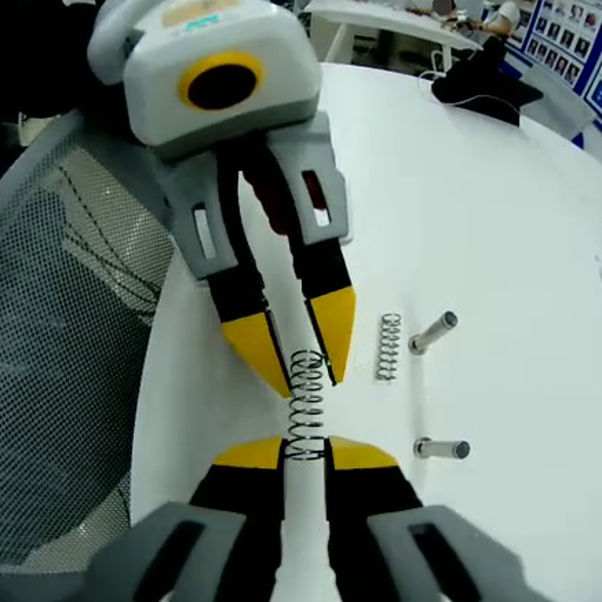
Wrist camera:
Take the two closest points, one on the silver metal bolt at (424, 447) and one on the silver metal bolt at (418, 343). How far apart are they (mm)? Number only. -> 66
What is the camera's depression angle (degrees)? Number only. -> 65
